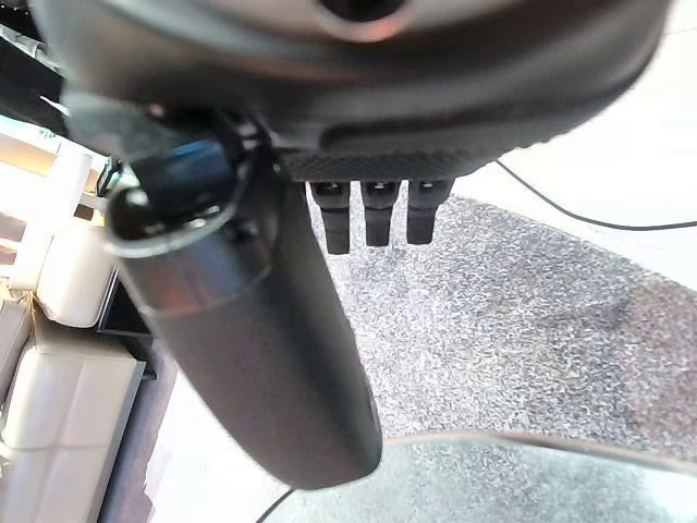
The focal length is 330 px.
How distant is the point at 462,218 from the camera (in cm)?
45.5

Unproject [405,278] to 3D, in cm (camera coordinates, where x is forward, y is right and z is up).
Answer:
(49.8, 8.9, -1.0)

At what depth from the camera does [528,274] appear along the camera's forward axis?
38.2cm

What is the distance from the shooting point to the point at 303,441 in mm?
81

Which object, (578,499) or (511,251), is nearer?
(578,499)

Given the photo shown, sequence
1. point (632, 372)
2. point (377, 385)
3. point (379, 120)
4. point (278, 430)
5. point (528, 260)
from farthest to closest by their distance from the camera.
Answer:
point (377, 385), point (528, 260), point (632, 372), point (278, 430), point (379, 120)

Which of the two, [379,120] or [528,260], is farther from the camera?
[528,260]

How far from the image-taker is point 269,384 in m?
0.068

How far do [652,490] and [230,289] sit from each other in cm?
40.3

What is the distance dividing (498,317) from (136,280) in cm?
40.5

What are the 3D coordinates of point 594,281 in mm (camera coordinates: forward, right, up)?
(339, 255, -10)

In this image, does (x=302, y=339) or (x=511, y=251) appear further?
(x=511, y=251)

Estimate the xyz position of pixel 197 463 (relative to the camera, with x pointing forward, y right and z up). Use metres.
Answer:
(0.715, -0.327, -0.419)

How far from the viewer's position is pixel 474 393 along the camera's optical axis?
39.0cm

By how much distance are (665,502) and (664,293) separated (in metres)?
0.180

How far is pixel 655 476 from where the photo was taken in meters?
0.275

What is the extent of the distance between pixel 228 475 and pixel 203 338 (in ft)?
2.442

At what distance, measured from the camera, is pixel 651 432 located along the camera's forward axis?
11.17 inches

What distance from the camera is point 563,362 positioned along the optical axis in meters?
0.339

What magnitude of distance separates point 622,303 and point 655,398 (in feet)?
0.287

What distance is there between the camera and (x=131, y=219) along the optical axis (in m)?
0.053

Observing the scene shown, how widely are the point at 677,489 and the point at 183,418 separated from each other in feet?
2.851

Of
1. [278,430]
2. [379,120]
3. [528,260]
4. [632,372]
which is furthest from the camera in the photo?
[528,260]
